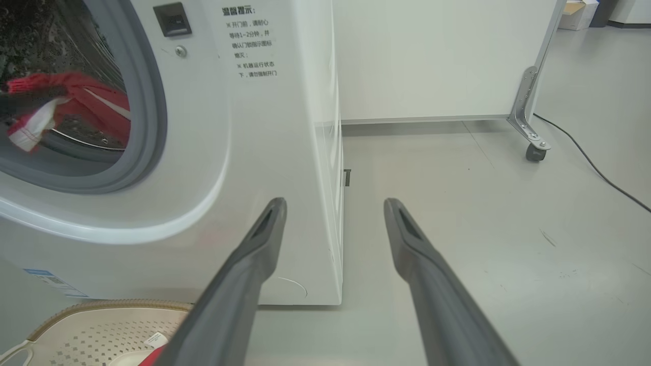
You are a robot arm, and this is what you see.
Prompt: ok so the surface at (93, 275) and the smooth grey rubber gasket at (149, 101), which one is further away from the camera in this shot
Response: surface at (93, 275)

Prompt: The surface at (385, 131) or the surface at (113, 18): which one is farther away from the camera?
Response: surface at (385, 131)

Prompt: Let me know the depth of the surface at (51, 207). (Unit: mm) Just the number.
Response: 312

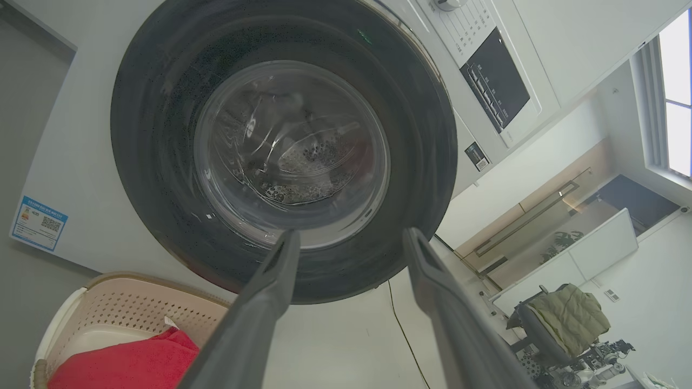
Prompt: Let me know the depth of the surface at (107, 33). (Unit: mm) Just the number.
Response: 267

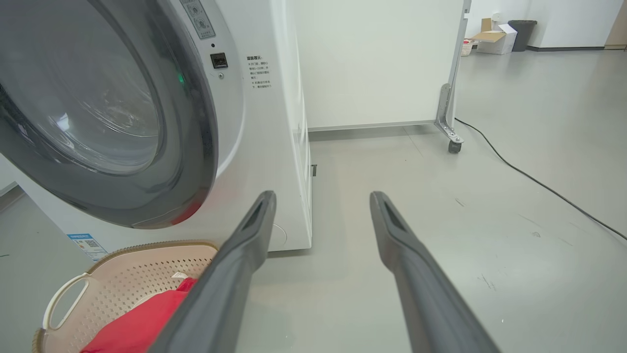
Prompt: Let me know the depth of the washing machine at (264, 162). (Unit: mm) Just the number.
Response: 422

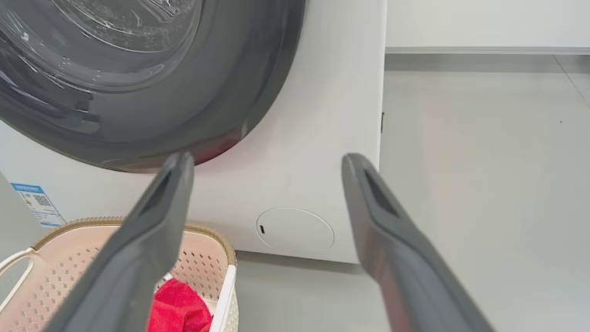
Prompt: Let me know the depth of the surface at (113, 137). (Unit: mm) Just the number.
Response: 387

